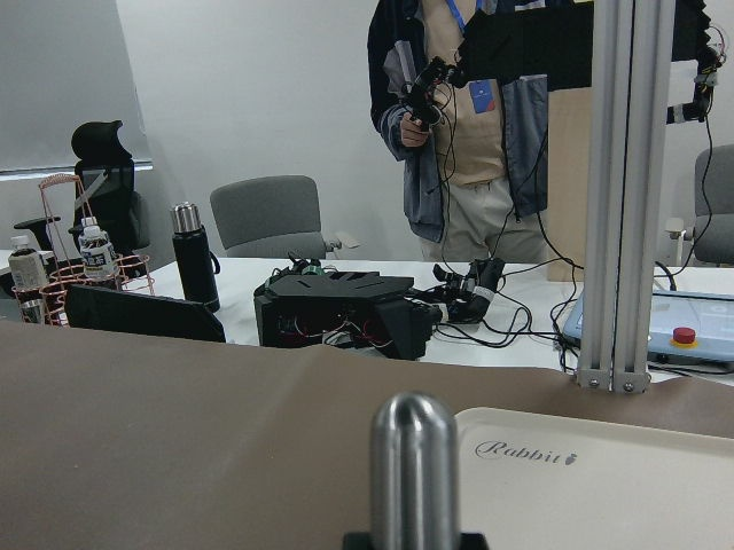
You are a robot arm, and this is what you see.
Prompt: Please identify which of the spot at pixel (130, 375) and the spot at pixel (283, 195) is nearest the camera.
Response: The spot at pixel (130, 375).

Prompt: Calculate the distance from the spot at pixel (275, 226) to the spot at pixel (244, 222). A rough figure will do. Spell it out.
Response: Thirteen centimetres.

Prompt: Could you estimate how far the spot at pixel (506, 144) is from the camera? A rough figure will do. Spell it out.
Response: One hundred fifty-three centimetres.

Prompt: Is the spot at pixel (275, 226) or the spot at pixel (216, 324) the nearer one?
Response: The spot at pixel (216, 324).

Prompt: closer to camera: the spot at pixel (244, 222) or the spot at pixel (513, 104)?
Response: The spot at pixel (513, 104).

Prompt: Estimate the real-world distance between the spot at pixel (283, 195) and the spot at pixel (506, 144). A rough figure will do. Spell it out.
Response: One hundred three centimetres.

